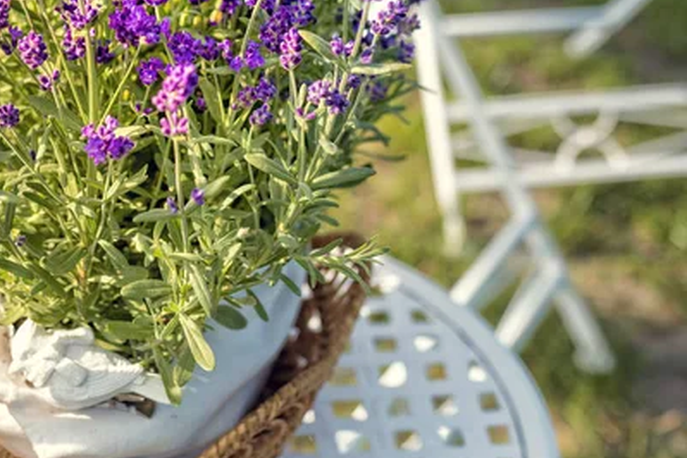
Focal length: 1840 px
Measured across, the white ceramic bird figurine at (76, 369) comes to 4.4 cm.
Measured in 3D, the distance from the white fabric wrap at (123, 422) to the white ceramic bird figurine at (76, 369) is 4.7 cm.
